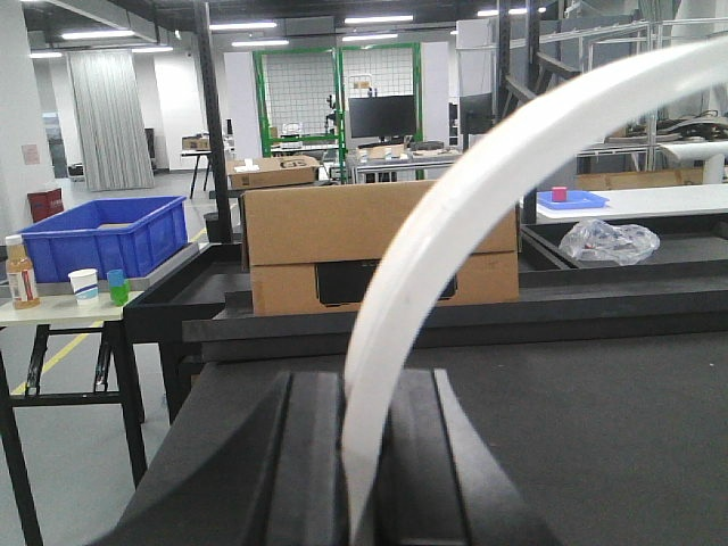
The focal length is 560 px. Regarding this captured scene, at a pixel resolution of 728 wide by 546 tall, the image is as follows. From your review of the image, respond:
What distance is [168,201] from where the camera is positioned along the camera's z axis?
1865 millimetres

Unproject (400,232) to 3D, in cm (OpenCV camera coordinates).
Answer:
(0.8, -0.2, 8.9)

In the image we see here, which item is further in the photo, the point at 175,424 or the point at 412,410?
the point at 175,424

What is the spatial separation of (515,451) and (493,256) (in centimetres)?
36.6

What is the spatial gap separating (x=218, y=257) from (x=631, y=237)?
1.311m

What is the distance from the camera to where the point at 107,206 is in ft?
6.173

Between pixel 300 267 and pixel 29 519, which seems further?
pixel 29 519

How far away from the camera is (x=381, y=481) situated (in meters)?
0.079

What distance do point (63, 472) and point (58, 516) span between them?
22.6 centimetres

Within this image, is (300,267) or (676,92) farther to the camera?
(300,267)

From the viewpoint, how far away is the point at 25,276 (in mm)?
1425

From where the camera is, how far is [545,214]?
220.0 centimetres

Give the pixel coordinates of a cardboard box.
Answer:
(382, 245)

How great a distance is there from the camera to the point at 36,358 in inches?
58.45

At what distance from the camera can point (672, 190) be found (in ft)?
8.325

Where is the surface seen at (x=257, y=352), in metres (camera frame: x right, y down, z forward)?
(-0.162, 0.182, 0.971)

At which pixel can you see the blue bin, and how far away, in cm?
(104, 233), 150.8 cm

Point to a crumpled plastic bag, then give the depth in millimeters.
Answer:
(607,240), 1705 millimeters

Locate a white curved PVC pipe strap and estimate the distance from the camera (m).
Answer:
[478, 170], 0.079 m

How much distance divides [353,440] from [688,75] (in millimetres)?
70

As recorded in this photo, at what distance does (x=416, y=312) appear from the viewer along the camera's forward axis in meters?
0.080
